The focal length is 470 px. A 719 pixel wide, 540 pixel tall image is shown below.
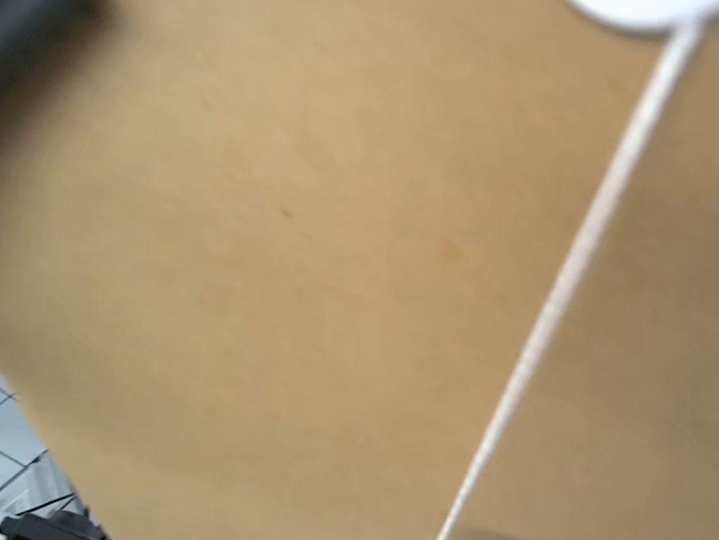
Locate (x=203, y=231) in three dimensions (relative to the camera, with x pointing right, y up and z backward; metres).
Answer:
(-0.024, 0.005, -0.081)

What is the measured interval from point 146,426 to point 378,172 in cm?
9.1

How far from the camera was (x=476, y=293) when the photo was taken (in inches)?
2.81

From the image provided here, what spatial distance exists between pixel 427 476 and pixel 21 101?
0.09 meters

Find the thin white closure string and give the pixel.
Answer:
(558, 283)

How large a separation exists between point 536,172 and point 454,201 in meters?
0.01

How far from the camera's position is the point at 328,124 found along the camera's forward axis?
65mm

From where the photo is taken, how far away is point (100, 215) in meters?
0.08

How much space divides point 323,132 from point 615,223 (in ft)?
0.13

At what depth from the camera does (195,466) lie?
0.12 metres

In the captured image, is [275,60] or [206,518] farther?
[206,518]

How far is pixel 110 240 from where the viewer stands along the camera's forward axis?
86 mm

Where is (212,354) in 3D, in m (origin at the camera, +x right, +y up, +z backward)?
(-0.029, -0.016, -0.098)

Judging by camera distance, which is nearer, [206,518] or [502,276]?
[502,276]

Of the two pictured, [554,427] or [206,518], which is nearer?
[554,427]

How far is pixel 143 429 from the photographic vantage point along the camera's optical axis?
12.2cm

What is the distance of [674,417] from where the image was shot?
72 millimetres

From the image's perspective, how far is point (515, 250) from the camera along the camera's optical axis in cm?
6.5
